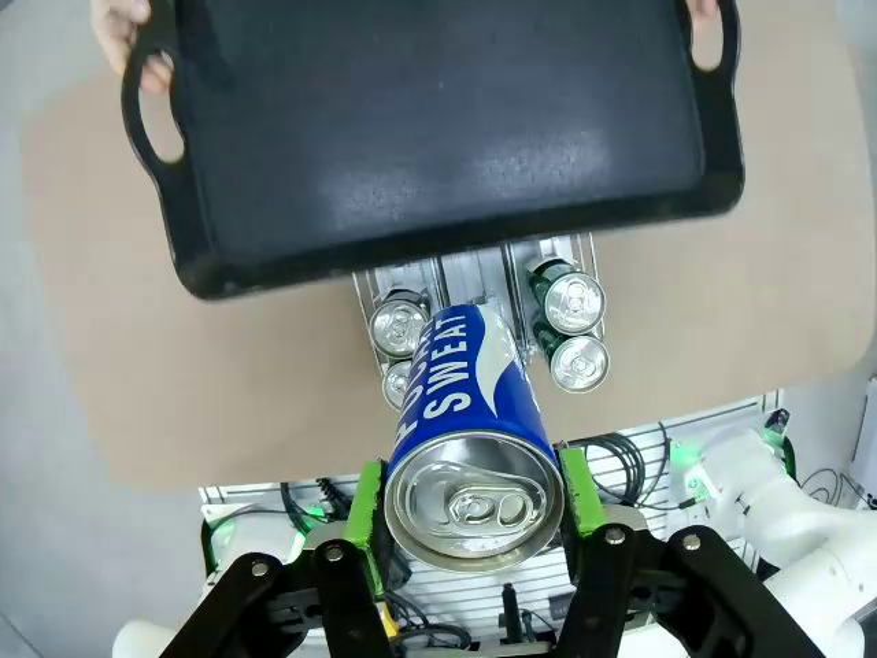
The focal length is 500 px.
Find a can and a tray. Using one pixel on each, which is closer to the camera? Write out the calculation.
Can: at (570, 298), depth ≈ 39.4 cm
Tray: at (613, 115), depth ≈ 30.2 cm
Depths: 30.2 < 39.4
Closer: tray
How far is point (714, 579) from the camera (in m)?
0.08
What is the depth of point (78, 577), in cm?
193.1
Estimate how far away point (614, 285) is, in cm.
53.1
